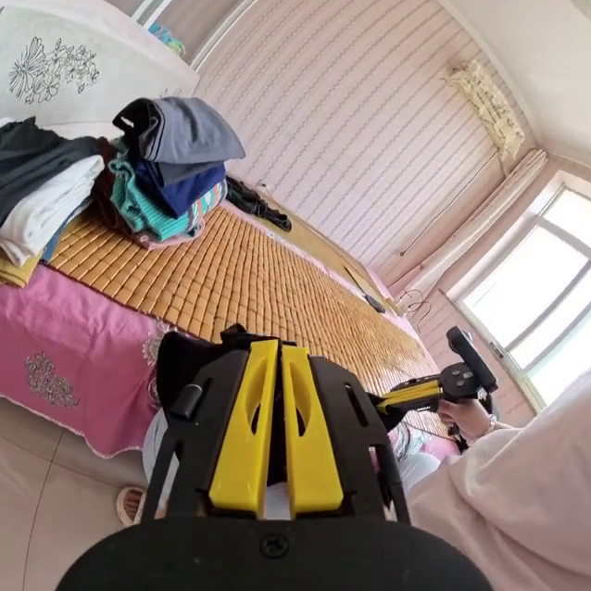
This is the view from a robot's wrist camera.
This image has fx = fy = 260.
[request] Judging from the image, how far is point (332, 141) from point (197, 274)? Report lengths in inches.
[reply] Approximately 76.2 inches.
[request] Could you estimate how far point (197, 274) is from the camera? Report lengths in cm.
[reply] Point (197, 274) sits about 59.5 centimetres away.
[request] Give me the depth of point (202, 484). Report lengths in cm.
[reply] Looks like 5.3 centimetres.
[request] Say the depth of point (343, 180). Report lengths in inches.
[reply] About 85.9 inches from the camera.
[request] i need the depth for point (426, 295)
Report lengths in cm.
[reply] It's 260.6 centimetres away.
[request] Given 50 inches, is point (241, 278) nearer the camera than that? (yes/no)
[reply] Yes
